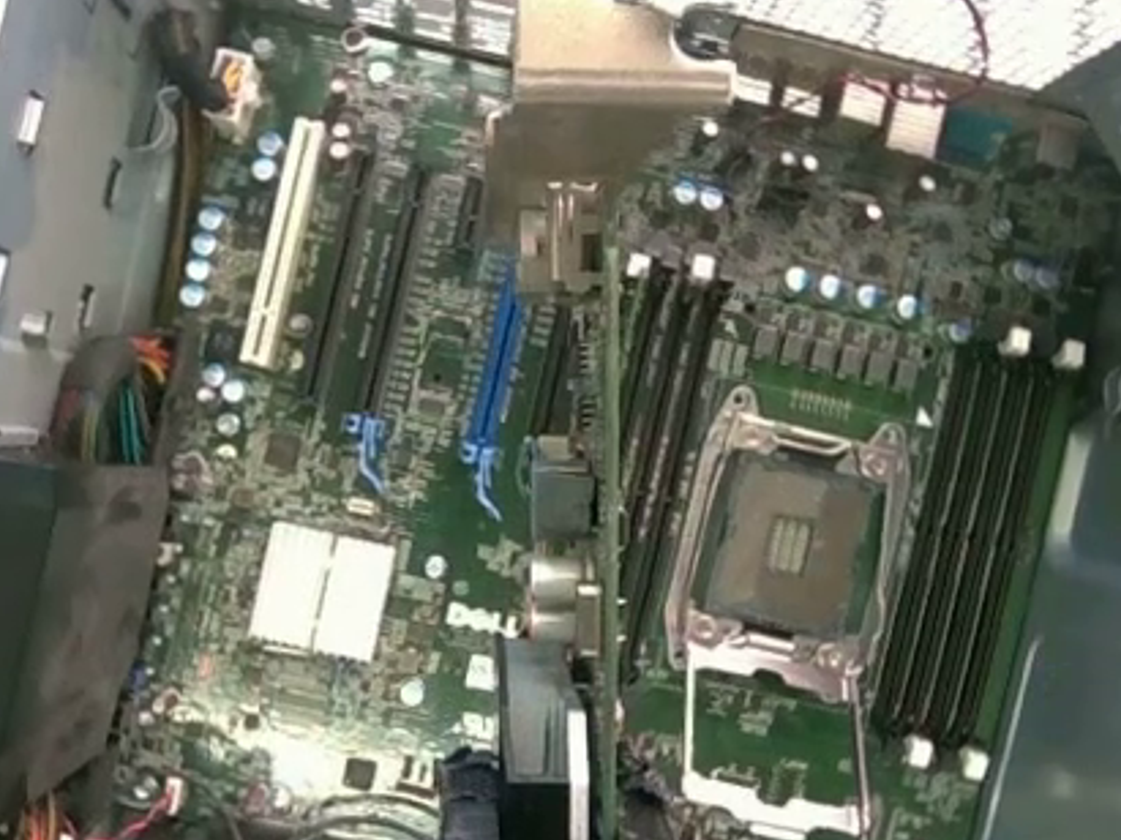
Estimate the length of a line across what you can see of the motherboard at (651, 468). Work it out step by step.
Real span ≈ 30.7 cm
Opposite edges: (192, 405), (1043, 522)
Span in pixels = √((1043 − 192)² + (522 − 405)²) = 859 px
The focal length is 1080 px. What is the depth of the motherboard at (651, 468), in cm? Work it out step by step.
Distance = focal length × real span / span in pixels = 1080 × 30.7 / 859 = 38.6 cm
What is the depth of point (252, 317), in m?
0.363
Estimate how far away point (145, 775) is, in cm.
37.9
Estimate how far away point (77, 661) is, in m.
0.303
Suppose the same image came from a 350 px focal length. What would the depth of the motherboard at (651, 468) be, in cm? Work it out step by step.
Distance = focal length × real span / span in pixels = 350 × 30.7 / 859 = 12.5 cm
